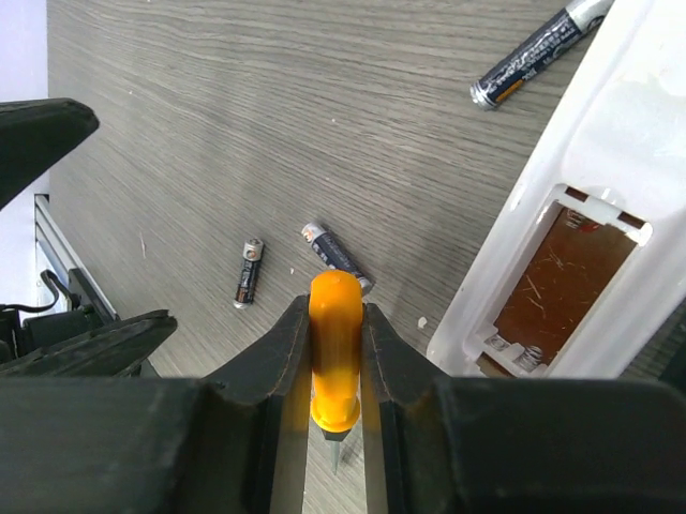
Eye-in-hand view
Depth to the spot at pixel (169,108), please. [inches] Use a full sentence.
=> The camera sees the spot at pixel (169,108) at a depth of 11.6in.
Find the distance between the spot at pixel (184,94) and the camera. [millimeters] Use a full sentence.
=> From where the picture was taken, the spot at pixel (184,94) is about 277mm away.
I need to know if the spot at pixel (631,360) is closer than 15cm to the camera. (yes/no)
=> yes
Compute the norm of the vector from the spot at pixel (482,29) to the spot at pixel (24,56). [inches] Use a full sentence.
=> The distance separating the spot at pixel (482,29) and the spot at pixel (24,56) is roughly 24.8in.
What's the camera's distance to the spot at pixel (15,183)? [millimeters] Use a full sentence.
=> The spot at pixel (15,183) lies at roughly 172mm from the camera.
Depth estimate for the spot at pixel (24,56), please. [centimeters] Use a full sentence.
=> The distance between the lens and the spot at pixel (24,56) is 53.1cm.
